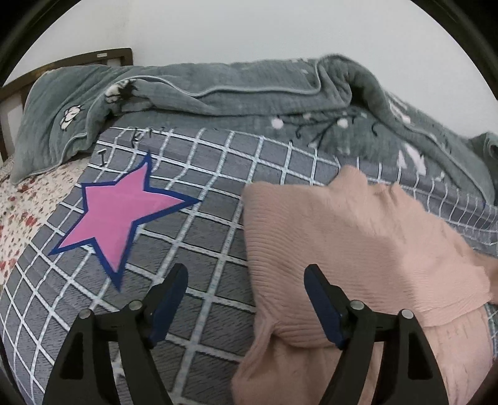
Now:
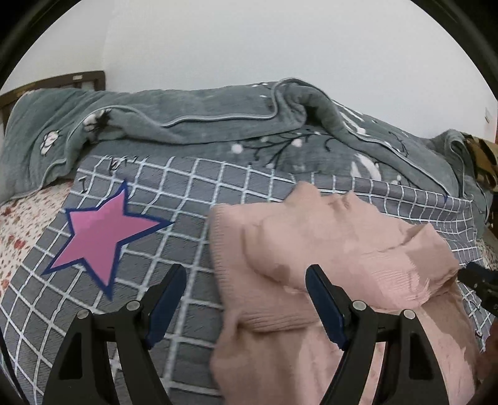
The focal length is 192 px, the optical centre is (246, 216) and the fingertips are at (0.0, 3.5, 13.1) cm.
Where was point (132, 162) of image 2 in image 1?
[158, 132]
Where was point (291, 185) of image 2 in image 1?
[336, 168]
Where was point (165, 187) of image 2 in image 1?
[193, 160]
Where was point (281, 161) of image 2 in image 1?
[325, 141]
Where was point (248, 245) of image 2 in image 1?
[287, 234]
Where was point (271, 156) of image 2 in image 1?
[315, 135]
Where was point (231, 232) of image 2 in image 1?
[268, 217]
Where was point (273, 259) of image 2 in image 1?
[314, 254]
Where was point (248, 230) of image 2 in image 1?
[288, 216]
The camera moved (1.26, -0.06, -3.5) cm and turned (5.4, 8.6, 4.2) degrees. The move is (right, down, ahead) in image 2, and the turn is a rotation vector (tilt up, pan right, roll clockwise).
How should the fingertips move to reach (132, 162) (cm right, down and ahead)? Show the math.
In image 1: (158, 132)
Lens distortion: too large to triangulate
Depth ≈ 26.1 cm
Right of the camera ≈ -18.3 cm
Down from the camera ≈ -8.8 cm
From the fingertips = (right, down, depth) - fingertips = (-18.3, -8.8, 26.1) - (0.0, 3.5, 13.1) = (-18.3, -12.3, 13.0) cm
Would the fingertips close on that exact spot? no
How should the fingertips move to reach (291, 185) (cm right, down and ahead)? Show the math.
In image 1: (336, 168)
Lens distortion: too large to triangulate
Depth ≈ 32.4 cm
Right of the camera ≈ 7.9 cm
Down from the camera ≈ -5.5 cm
From the fingertips = (right, down, depth) - fingertips = (7.9, -5.5, 32.4) - (0.0, 3.5, 13.1) = (7.9, -9.0, 19.3) cm
Would the fingertips close on that exact spot? no
